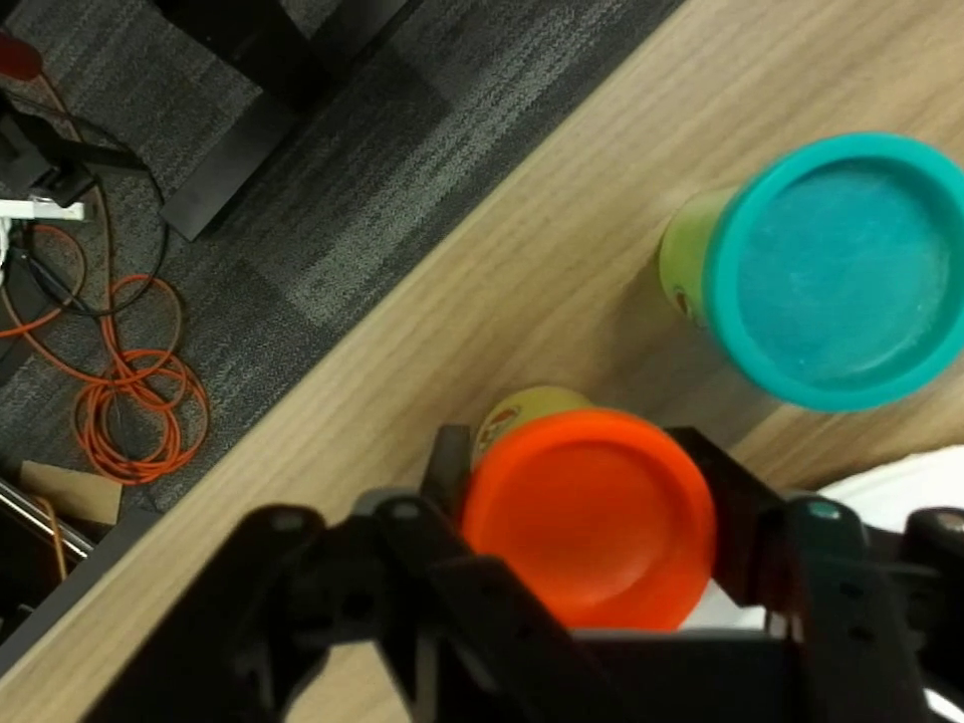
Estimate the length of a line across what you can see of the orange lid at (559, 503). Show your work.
True size ≈ 5.2 cm
Endpoints: (472, 467), (712, 568)
Apparent size = sqrt((712 - 472)^2 + (568 - 467)^2) = 260 px
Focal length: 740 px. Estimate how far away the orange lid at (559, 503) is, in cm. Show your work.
Distance from the camera = focal length * true size / apparent size = 740 * 5.2 / 260 = 14.8 cm
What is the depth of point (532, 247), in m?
0.186
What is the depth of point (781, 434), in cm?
19.7
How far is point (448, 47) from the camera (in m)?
1.179
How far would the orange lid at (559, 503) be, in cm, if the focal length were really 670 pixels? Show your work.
Distance from the camera = focal length * true size / apparent size = 670 * 5.2 / 260 = 13.4 cm
